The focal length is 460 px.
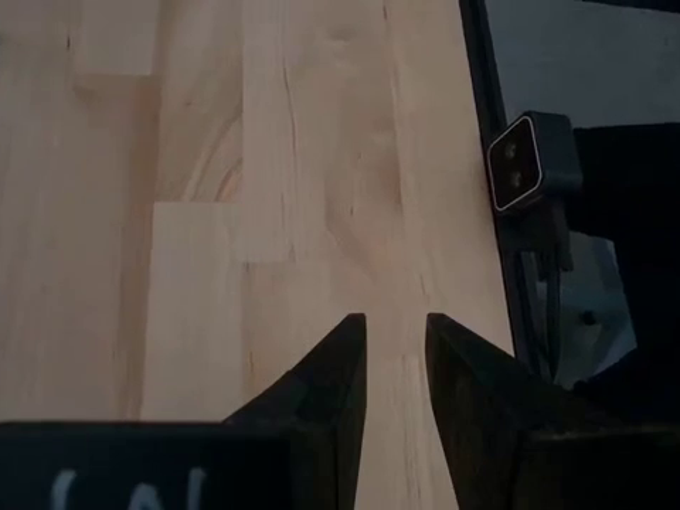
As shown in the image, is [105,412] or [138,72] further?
[138,72]

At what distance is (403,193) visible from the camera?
0.901 feet

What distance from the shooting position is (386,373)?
0.241m

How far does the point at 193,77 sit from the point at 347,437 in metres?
0.260

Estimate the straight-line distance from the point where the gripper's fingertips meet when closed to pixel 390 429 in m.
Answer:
0.143

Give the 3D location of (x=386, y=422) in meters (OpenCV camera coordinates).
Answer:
(0.024, 0.086, 0.234)

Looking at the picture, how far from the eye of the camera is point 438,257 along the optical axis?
0.873 feet

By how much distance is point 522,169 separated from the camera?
0.246m

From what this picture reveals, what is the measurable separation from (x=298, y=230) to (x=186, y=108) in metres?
0.097

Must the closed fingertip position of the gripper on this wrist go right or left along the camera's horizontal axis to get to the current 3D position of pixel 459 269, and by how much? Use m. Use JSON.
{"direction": "right", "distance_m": 0.055}

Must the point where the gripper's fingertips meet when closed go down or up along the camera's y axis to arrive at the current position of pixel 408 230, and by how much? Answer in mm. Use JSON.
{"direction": "up", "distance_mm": 35}

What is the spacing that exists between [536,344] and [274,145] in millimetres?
190

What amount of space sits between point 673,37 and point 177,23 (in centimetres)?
176.7

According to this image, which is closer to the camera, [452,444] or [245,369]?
[452,444]

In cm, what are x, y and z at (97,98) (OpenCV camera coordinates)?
(-13.5, -8.7, 26.1)

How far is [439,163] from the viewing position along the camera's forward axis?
0.935 ft

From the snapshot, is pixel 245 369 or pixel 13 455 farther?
pixel 245 369

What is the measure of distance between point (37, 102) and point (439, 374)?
0.268m

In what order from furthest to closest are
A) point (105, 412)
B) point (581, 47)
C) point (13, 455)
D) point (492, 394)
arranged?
point (581, 47)
point (105, 412)
point (492, 394)
point (13, 455)

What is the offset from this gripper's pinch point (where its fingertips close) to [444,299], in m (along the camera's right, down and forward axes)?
(0.044, 0.005, 0.150)

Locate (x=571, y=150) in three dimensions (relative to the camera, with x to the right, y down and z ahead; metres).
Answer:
(0.122, -0.055, 0.236)

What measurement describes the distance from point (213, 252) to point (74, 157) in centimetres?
9.0

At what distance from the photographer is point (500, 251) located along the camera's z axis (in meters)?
0.273

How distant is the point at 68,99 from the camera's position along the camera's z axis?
10.18 inches

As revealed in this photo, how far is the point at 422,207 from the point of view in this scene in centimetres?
27.4

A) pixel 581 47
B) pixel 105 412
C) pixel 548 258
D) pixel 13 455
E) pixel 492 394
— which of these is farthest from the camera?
pixel 581 47

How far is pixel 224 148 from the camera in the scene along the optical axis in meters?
0.265
